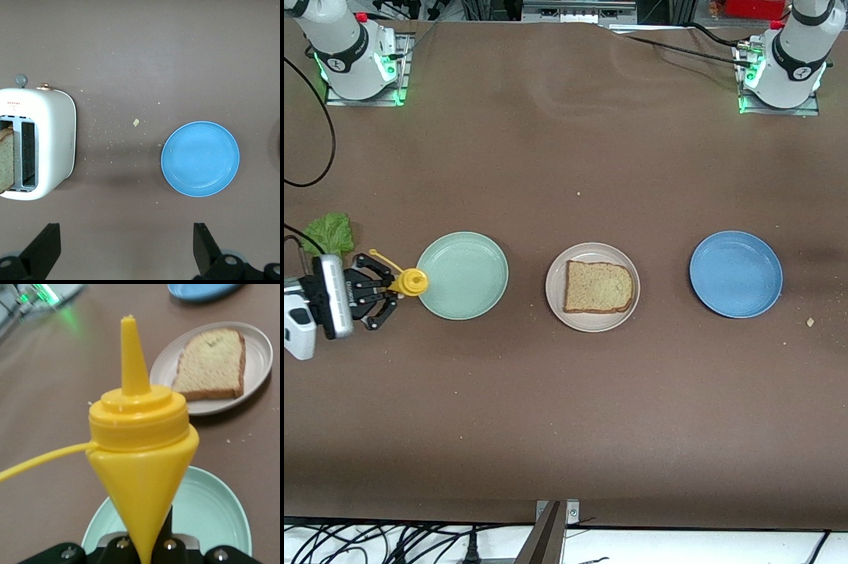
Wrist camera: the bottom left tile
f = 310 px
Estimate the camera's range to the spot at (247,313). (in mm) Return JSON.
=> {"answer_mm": 550}
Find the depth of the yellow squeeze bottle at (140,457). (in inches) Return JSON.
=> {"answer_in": 4.3}
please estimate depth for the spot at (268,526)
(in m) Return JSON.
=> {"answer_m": 0.318}
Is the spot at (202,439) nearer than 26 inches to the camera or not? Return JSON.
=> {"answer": true}
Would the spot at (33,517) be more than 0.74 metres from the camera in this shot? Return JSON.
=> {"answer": false}
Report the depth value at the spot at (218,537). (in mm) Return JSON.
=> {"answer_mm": 330}
